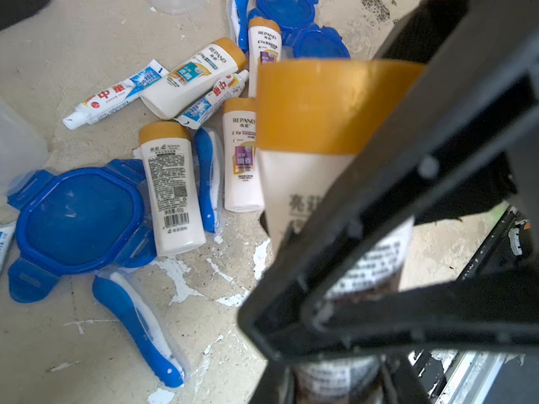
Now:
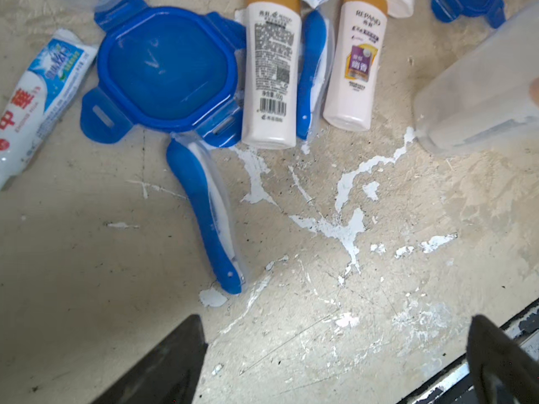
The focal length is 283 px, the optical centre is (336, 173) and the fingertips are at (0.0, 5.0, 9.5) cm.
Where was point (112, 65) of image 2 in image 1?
[30, 234]
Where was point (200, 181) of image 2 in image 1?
[127, 302]
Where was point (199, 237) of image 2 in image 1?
[137, 349]
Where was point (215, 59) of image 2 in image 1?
[121, 197]
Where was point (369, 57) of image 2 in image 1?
[250, 151]
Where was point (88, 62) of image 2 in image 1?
[8, 240]
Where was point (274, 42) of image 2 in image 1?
[167, 169]
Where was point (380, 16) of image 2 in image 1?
[253, 115]
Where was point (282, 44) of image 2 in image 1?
[174, 167]
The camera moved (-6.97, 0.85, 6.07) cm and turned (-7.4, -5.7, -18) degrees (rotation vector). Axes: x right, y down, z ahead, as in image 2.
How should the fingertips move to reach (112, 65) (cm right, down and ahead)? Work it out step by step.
In image 1: (30, 234)
Lens distortion: small, but non-square pixels can throw off triangulation
Depth ≈ 18.5 cm
Right of the camera ≈ -14.7 cm
Down from the camera ≈ -6.6 cm
From the fingertips = (right, down, depth) - fingertips = (-14.7, -6.6, 18.5) - (0.0, 5.0, 9.5) = (-14.7, -11.6, 9.0) cm
Would the fingertips close on that exact spot? no
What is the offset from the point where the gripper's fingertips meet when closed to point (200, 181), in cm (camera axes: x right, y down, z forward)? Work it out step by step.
In image 1: (127, 302)
Lens distortion: small
With the camera's turn undone = (127, 302) rotated by (7.4, 5.7, 18) degrees = (153, 195)
Parallax in x = 153 - 200 = -47 px
Pixels from centre = 153 - 336 = -183 px
Depth = (focal length · move right - pixels from centre · move ahead) / parallax = (283 · (-6.97) - (-183) · 6.07) / (-47) = (-1972.51 - (-1110.81)) / (-47) = -861.7 / (-47) = 18.3 cm
Right of the camera = (x - centre x) · depth / focal length = (200 - 336) · 18.3 / 283 = -8.8 cm
Down from the camera = (y - centre y) · depth / focal length = (181 - 173) · 18.3 / 283 = 0.5 cm
From the fingertips = (right, down, depth) - fingertips = (-8.8, 0.5, 18.3) - (0.0, 5.0, 9.5) = (-8.8, -4.5, 8.8) cm
Would the fingertips close on that exact spot? no
